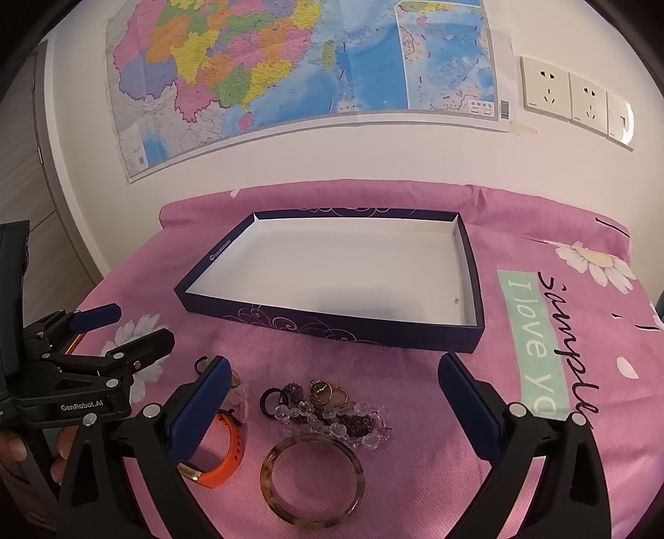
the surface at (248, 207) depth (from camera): 452 mm
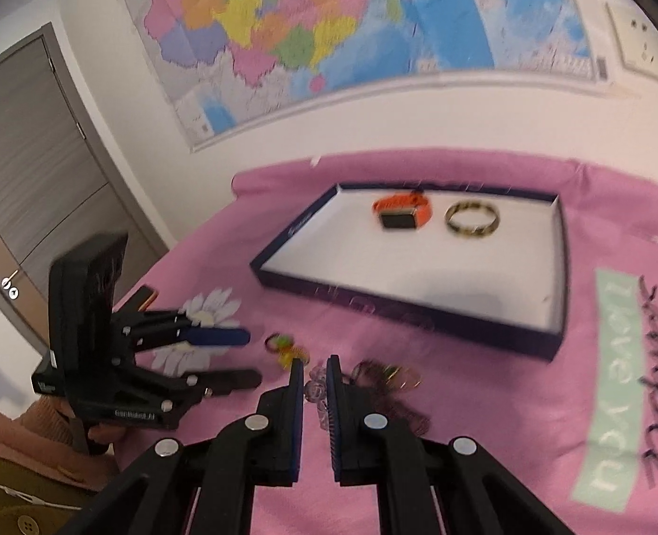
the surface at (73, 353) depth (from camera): 118 mm
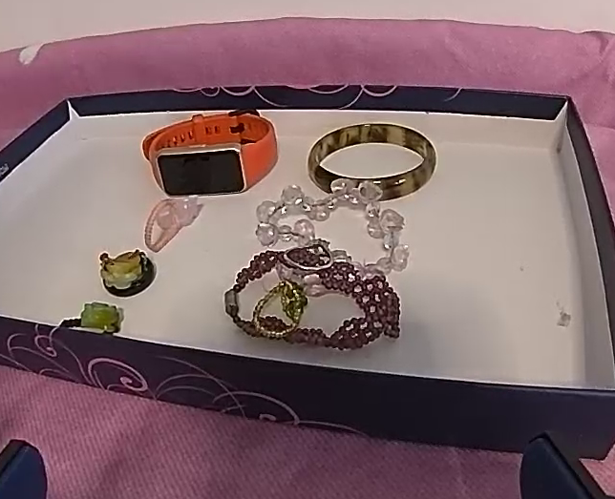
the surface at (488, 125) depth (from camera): 286 mm
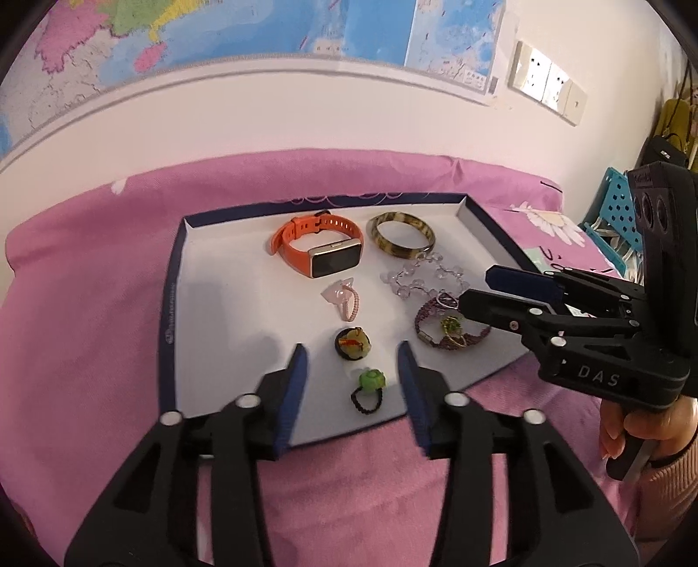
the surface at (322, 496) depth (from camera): 105 mm
